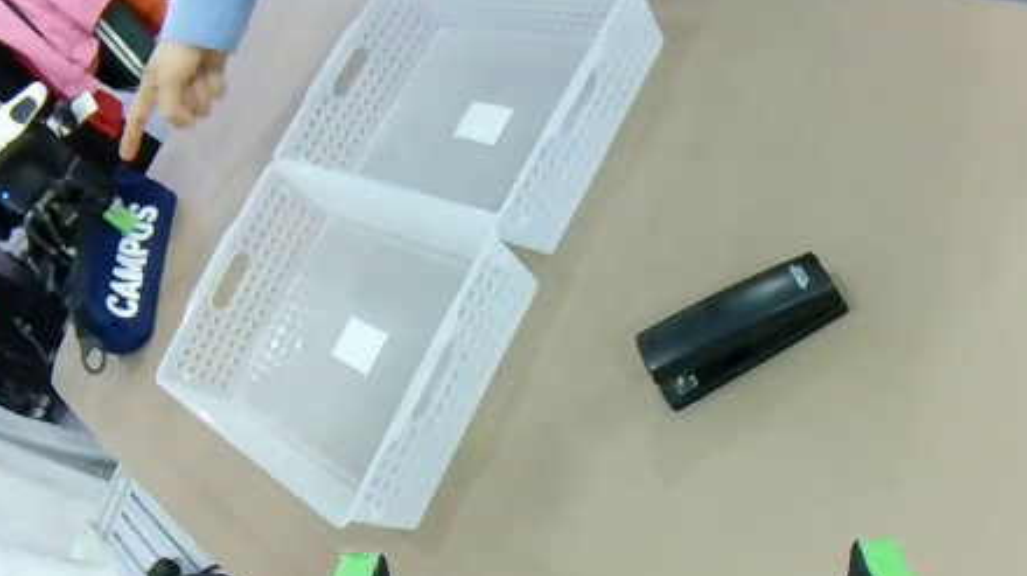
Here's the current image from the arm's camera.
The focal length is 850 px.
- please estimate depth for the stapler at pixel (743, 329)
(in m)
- Maybe 0.456 meters.
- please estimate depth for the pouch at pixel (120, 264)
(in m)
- Maybe 0.819 meters.
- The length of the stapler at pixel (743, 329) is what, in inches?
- I'd put the stapler at pixel (743, 329) at 4.4 inches.
